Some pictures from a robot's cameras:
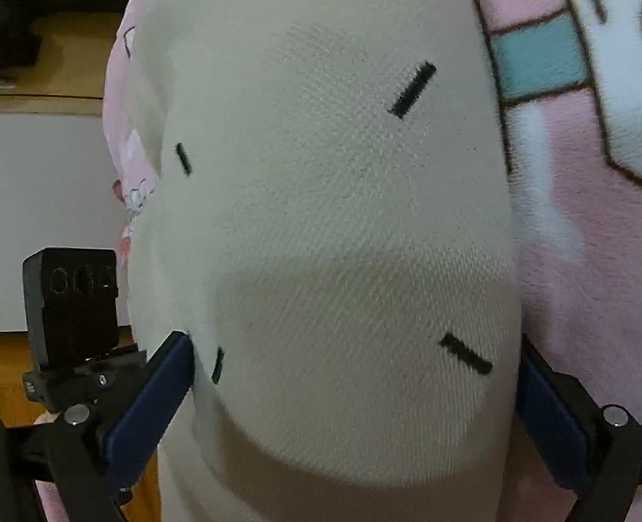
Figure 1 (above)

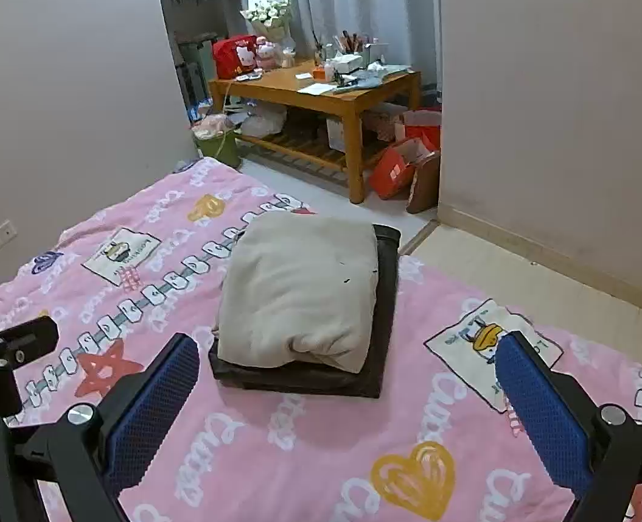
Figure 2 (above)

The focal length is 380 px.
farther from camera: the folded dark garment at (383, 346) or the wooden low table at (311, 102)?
Between the folded dark garment at (383, 346) and the wooden low table at (311, 102), the object deeper in the scene is the wooden low table.
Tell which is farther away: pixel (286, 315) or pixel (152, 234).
For pixel (286, 315) versus pixel (152, 234), the deeper object is pixel (152, 234).
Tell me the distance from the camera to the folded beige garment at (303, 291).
The distance from the camera to the folded beige garment at (303, 291) comes out to 54.8 centimetres.
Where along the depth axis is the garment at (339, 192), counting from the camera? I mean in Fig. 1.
The camera sees the garment at (339, 192) at a depth of 7.7 centimetres.
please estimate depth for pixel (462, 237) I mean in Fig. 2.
Along the camera's viewing axis, pixel (462, 237) is 137.2 centimetres out.
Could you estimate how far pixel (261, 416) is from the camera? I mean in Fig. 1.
Relative to the camera, pixel (261, 416) sits at a depth of 9.0 centimetres.
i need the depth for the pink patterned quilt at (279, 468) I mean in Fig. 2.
Along the camera's viewing axis, the pink patterned quilt at (279, 468) is 46.7 centimetres out.
